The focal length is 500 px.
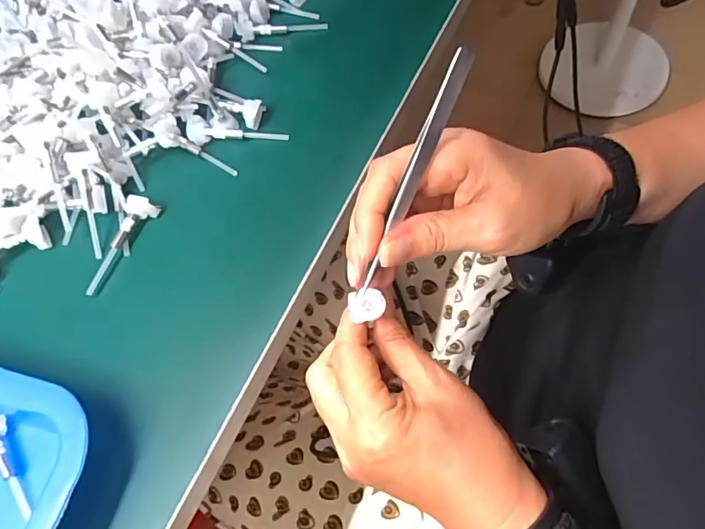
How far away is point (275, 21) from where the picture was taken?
0.399m

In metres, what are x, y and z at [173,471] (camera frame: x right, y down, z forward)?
(-0.095, 0.111, 0.275)

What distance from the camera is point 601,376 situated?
0.967 ft

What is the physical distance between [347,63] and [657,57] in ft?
3.714

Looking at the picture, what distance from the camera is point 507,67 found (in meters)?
1.338

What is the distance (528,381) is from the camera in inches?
13.70

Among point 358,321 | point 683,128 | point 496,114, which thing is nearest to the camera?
point 358,321

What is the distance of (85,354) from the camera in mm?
306

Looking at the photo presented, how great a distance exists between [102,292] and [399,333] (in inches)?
7.33

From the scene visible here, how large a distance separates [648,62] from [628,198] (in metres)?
1.114

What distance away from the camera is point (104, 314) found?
315 mm

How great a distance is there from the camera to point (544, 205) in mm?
245

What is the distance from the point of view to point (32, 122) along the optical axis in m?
0.346

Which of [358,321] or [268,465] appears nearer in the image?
[358,321]

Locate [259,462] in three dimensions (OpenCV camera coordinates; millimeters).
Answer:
(-90, 193, 497)

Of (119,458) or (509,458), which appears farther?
(119,458)

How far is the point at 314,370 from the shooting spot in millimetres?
267

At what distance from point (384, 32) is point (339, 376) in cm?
27.3

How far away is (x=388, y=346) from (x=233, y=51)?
250 millimetres

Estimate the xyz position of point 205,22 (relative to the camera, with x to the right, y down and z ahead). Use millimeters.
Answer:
(-107, -178, 374)

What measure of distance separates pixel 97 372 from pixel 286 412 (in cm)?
27.0

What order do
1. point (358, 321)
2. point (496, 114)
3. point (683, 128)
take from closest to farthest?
1. point (358, 321)
2. point (683, 128)
3. point (496, 114)

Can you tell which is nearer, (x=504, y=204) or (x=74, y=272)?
(x=504, y=204)
